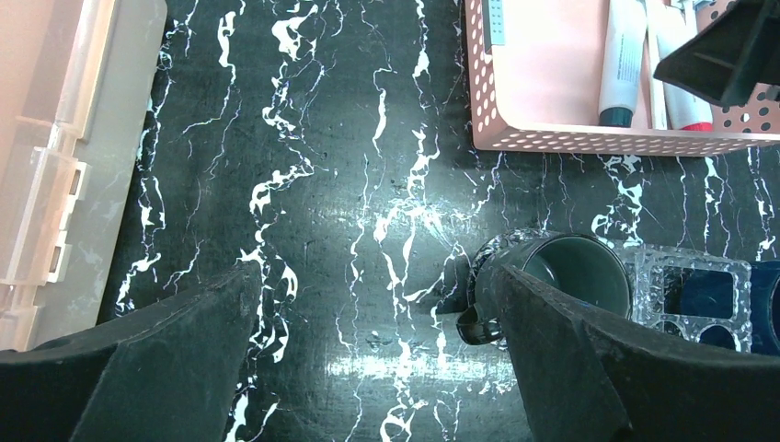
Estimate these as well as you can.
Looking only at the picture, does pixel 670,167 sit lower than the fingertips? No.
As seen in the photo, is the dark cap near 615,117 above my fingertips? Yes.
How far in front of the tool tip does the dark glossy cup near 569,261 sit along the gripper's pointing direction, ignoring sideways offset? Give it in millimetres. Looks like 102 mm.
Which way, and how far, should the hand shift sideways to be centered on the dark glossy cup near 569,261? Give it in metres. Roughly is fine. I'd say 0.16 m to the right.
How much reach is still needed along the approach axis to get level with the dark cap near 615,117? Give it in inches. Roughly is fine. That'd be 9 in.
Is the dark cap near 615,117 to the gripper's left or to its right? Easy: right.
